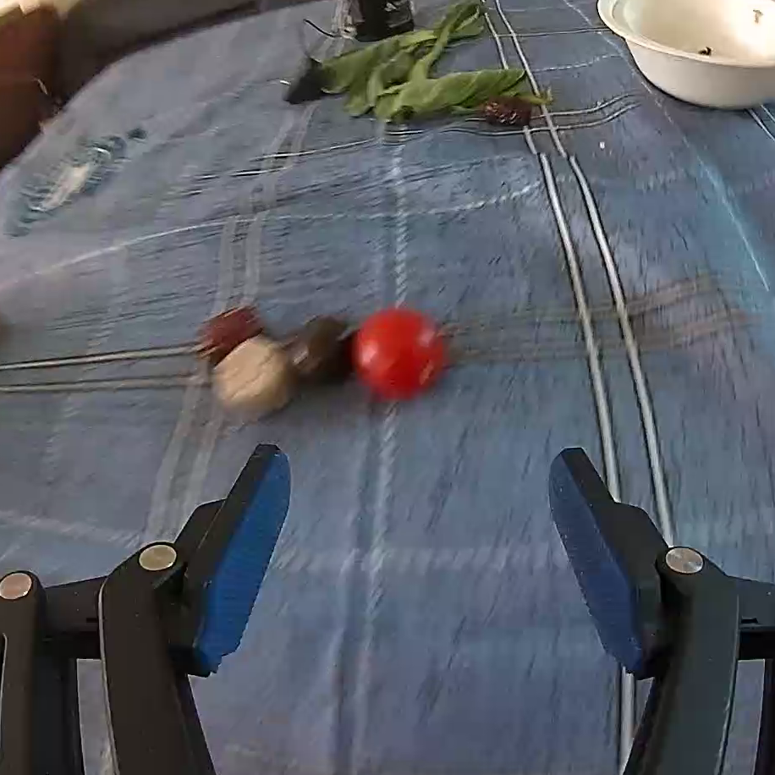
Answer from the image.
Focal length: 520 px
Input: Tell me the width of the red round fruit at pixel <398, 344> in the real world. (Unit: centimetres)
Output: 3.0 centimeters
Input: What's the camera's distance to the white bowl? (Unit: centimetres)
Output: 28.8 centimeters
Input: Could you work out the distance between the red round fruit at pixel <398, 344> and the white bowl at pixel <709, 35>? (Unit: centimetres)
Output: 32.5 centimeters
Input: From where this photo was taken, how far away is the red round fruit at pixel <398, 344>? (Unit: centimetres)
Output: 16.8 centimeters
